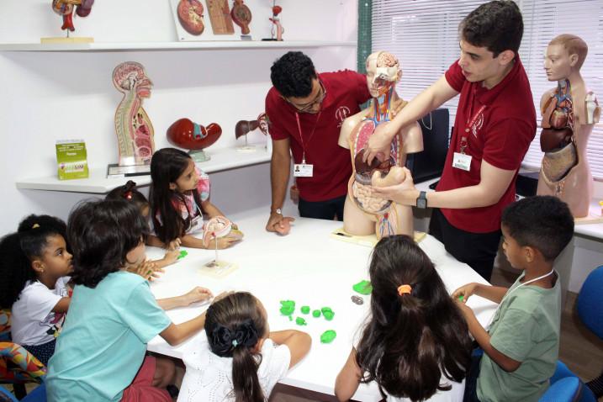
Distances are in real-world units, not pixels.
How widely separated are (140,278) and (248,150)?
1.79 meters

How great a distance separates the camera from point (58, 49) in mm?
2172

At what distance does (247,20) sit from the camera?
10.2ft

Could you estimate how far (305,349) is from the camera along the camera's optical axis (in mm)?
1438

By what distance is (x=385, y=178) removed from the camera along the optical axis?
1.96 metres

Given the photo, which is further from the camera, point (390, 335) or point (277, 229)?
point (277, 229)

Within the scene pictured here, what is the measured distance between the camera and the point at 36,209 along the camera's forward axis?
252 cm

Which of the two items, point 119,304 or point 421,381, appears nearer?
point 421,381

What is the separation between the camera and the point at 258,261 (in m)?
2.08

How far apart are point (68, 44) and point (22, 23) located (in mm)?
360

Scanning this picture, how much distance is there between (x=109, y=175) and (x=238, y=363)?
63.5 inches

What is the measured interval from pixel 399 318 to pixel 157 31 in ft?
7.65

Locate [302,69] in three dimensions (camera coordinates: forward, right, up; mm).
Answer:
(2051, 4, 570)

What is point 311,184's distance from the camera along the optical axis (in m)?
2.59

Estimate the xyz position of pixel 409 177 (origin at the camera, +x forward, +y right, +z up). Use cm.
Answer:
(193, 44, 9)

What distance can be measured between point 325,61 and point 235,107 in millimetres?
936

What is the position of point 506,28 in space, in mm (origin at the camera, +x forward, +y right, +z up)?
(1573, 682, 574)

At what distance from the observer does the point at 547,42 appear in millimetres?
3045

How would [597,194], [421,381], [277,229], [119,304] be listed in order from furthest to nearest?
[597,194] → [277,229] → [119,304] → [421,381]

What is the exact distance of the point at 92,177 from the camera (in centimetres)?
247

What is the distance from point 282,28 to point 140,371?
8.14ft

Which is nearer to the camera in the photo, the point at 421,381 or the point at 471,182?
the point at 421,381

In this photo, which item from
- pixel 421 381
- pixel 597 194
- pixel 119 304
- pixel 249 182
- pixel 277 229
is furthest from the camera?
pixel 249 182
